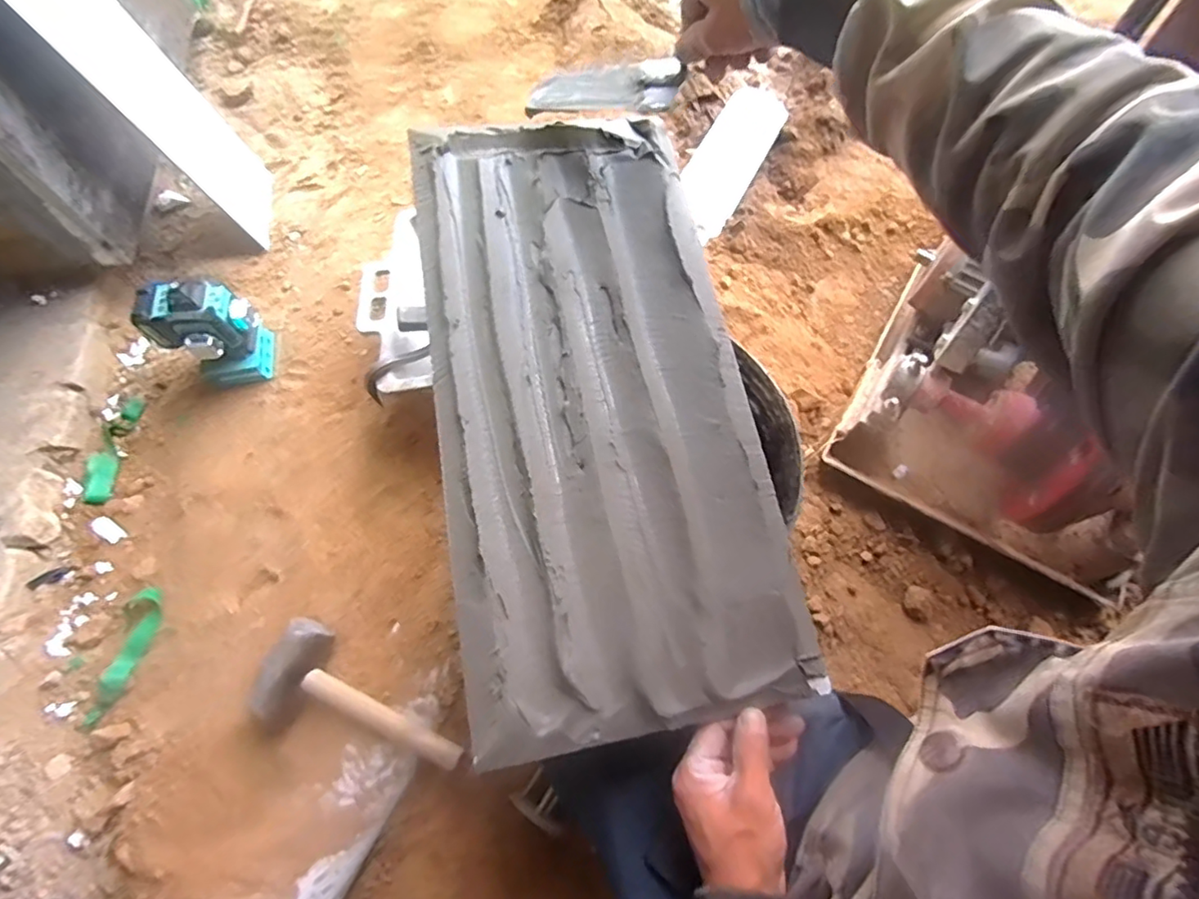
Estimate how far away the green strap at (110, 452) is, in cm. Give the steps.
Endpoints: (132, 397), (91, 505)
True size ≈ 18.1 cm
Size in pixels = √((132 − 91)² + (505 − 397)²) = 116 px
Focal length ≈ 570 px
Depth = focal length × true size / size in pixels = 570 × 18.1 / 116 = 88.9 cm
